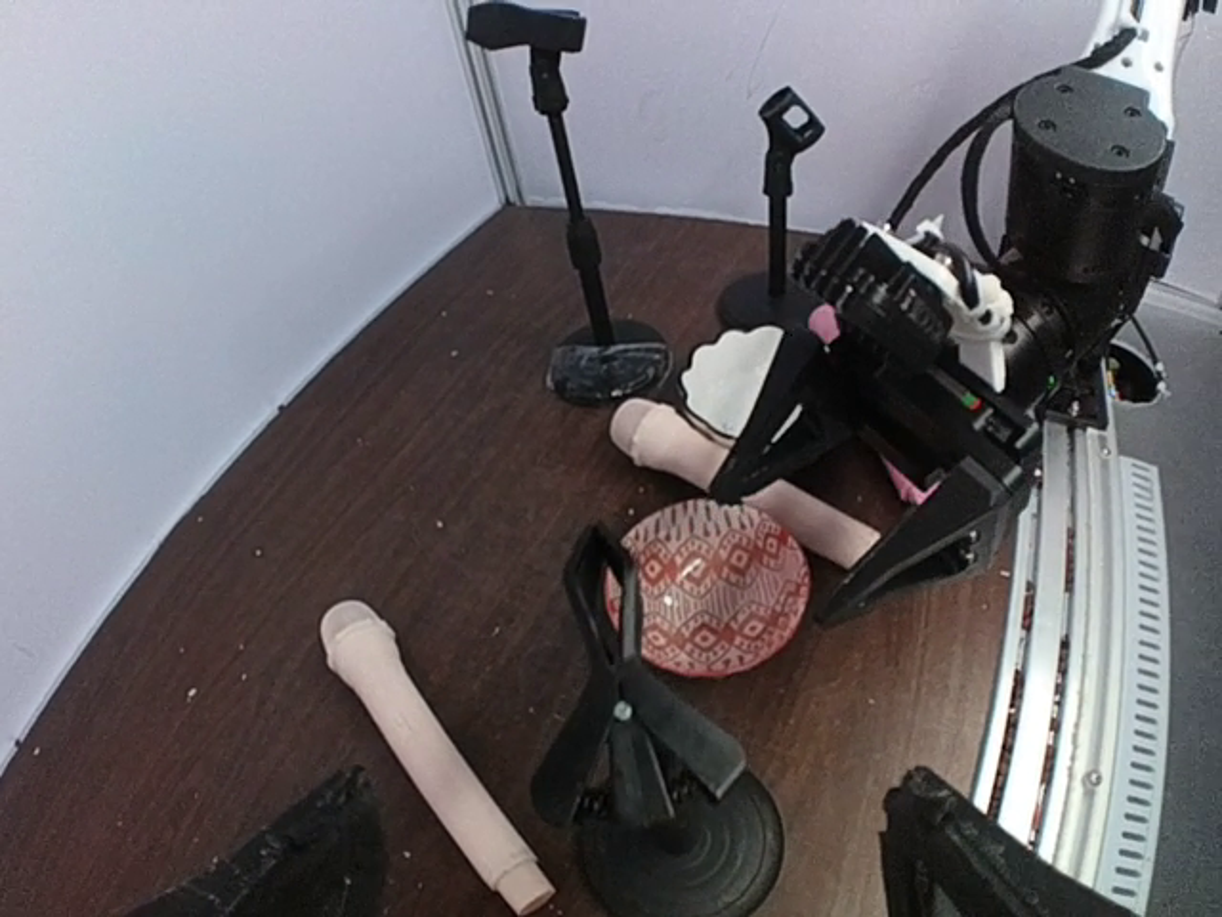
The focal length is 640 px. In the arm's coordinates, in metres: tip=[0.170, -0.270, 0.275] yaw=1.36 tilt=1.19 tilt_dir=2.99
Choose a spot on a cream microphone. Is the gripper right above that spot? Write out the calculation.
Cream microphone: pixel (358, 640)
Spot straight below the gripper: below the picture
Error right in the picture ≈ -0.211 m
Error up in the picture ≈ 0.157 m
Picture right, in the arm's axes = (cos(yaw), sin(yaw)) = (cos(1.36), sin(1.36)) = (0.209, 0.978)
Picture up, in the arm's axes = (-sin(yaw), cos(yaw)) = (-0.978, 0.209)
Move = error right · picture right + error up · picture up = -0.211 · (0.209, 0.978) + 0.157 · (-0.978, 0.209) = (-0.198, -0.174) m
Target = tip + move = (0.170, -0.270) + (-0.198, -0.174) = (-0.028, -0.444) m
Length of the move = √((-0.198)² + (-0.174)²) = 0.264 m
Lined up (within 0.02 m)? 0.264 ≥ 0.02, so no
